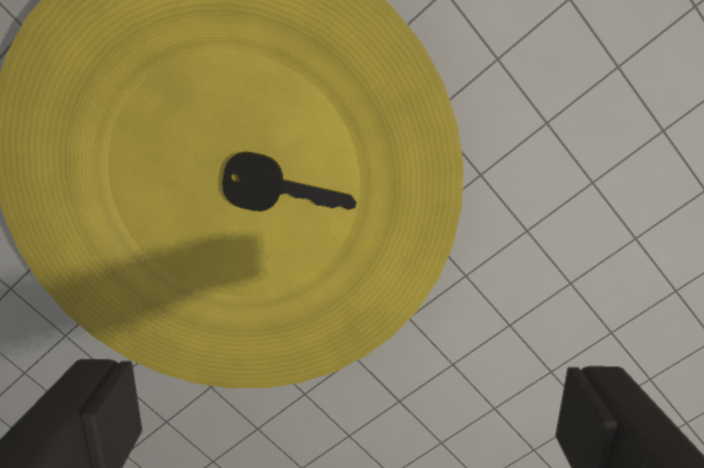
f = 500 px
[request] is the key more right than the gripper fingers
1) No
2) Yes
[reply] 1
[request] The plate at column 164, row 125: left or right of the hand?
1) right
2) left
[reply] 2
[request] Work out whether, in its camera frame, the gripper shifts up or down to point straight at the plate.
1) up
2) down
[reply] 1
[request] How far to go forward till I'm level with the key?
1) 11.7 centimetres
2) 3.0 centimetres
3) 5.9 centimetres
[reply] 1
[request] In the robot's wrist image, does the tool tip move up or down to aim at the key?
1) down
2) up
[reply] 2
